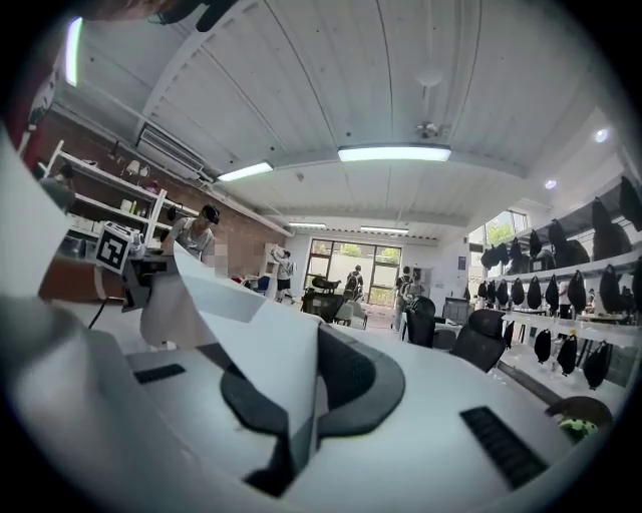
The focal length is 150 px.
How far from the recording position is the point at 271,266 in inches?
209.69

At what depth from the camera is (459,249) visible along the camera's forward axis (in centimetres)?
377.4

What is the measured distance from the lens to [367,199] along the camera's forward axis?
2.988 metres

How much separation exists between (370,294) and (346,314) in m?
2.721

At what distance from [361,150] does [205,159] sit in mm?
2811

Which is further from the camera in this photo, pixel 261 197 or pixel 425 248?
pixel 425 248

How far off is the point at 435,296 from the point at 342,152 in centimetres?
474.9

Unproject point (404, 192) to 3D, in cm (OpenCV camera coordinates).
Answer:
(152.9, -104.2, 243.6)

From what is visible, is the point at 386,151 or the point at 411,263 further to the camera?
the point at 411,263

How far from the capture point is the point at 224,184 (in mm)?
3163

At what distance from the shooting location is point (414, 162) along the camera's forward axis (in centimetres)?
170.5

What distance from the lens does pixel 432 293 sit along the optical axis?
3900 millimetres

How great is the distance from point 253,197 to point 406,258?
4.849m

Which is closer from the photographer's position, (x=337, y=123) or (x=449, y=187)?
(x=337, y=123)

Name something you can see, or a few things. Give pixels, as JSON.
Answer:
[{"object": "tablecloth", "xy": [251, 341]}]

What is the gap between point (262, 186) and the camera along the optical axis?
3138 mm

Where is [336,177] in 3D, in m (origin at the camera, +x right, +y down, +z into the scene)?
(0.280, -1.258, 2.463)

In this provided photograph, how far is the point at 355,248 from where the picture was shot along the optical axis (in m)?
4.827
